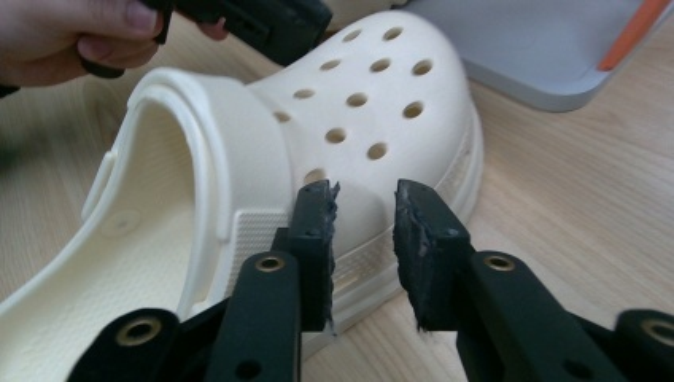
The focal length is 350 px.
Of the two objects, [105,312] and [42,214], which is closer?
[105,312]

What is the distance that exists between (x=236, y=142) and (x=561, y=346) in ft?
0.27

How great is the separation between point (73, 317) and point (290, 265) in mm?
138

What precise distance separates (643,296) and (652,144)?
81mm

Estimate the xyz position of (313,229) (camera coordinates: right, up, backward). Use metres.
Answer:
(-0.005, -0.008, -0.074)

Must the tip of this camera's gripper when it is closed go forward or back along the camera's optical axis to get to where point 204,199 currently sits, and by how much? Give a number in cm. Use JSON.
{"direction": "back", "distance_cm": 2.0}

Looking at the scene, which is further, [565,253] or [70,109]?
[70,109]

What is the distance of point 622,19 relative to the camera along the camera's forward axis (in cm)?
20.3

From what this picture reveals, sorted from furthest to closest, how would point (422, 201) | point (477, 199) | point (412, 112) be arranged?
1. point (477, 199)
2. point (412, 112)
3. point (422, 201)

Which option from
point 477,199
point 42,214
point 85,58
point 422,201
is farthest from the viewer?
point 42,214

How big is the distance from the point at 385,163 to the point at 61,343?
0.508 feet

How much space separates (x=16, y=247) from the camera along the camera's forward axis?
8.68 inches

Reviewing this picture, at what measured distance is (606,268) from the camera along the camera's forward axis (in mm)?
145

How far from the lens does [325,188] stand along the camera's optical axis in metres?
0.09

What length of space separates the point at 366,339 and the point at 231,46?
256 mm

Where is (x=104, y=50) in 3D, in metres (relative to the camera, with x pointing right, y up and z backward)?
(-0.127, 0.077, -0.188)

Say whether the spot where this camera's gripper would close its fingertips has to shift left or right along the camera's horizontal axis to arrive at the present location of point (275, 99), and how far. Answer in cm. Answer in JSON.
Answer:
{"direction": "left", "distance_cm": 3.0}

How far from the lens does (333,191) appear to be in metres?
0.10

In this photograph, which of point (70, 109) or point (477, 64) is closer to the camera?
point (477, 64)

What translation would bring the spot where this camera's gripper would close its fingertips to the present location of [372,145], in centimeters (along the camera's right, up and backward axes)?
(0.3, 2.1, 0.0)

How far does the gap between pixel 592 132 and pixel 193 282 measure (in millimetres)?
203

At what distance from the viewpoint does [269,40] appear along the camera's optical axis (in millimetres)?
160

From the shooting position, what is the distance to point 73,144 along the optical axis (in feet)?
0.87

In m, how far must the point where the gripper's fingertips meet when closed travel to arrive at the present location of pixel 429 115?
0.04

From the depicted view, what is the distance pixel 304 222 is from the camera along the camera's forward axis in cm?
7.7

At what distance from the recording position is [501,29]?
8.71 inches

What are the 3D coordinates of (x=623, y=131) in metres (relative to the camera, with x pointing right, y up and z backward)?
(0.149, 0.031, -0.178)
